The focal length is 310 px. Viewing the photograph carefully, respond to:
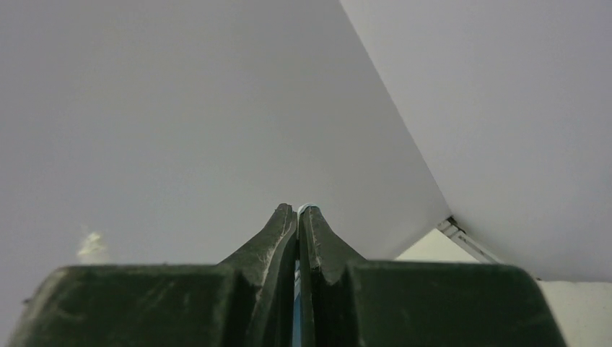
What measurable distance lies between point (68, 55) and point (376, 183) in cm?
67.3

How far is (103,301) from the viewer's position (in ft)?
0.102

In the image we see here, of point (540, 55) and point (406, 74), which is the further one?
point (406, 74)

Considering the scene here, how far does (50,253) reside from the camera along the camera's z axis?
630 mm

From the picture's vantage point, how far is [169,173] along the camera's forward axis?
64.1 cm

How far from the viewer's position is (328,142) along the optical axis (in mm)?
711

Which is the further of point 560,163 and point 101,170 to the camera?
point 101,170

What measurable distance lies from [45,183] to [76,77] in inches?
8.27

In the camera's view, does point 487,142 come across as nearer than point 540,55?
No

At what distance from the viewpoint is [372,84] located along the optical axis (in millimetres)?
695

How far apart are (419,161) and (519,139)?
0.349m

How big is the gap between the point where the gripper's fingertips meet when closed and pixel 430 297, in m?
0.119

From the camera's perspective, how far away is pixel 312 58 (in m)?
0.644

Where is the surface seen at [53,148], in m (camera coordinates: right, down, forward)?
(-0.458, -0.045, 0.567)

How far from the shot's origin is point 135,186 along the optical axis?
0.631 metres

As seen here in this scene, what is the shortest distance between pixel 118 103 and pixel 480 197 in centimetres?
74.5

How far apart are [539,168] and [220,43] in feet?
1.868

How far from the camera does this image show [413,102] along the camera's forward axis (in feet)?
2.126

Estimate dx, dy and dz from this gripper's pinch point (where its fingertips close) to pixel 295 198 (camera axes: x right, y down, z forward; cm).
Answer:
(-1.6, 4.1, 58.6)

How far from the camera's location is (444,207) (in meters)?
0.859

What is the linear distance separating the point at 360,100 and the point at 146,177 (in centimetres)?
48.2

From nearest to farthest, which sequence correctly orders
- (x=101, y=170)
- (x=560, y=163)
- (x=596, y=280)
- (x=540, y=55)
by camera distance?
(x=540, y=55), (x=560, y=163), (x=596, y=280), (x=101, y=170)

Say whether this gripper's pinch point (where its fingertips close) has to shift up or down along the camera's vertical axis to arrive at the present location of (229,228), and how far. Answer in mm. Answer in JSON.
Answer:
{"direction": "down", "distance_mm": 109}

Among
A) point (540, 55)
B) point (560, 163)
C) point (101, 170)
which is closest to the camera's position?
point (540, 55)

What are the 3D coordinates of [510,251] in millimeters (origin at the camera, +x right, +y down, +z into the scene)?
(461, 174, 690)

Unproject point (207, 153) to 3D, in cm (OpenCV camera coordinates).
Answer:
(-19.9, -4.0, 64.8)

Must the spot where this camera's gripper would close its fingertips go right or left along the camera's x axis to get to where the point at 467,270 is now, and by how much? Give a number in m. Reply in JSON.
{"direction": "right", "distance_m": 0.021}
